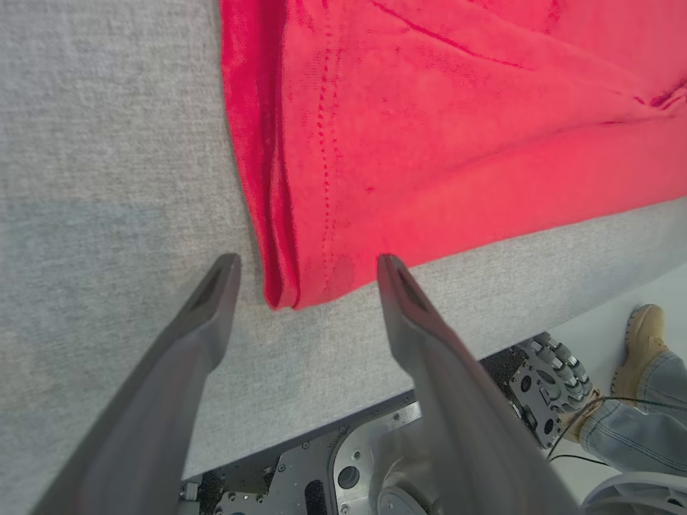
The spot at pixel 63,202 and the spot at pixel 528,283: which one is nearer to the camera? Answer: The spot at pixel 63,202
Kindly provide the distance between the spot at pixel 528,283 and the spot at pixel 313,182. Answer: 5.8 inches
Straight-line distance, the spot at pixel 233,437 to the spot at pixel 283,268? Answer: 2.8 inches
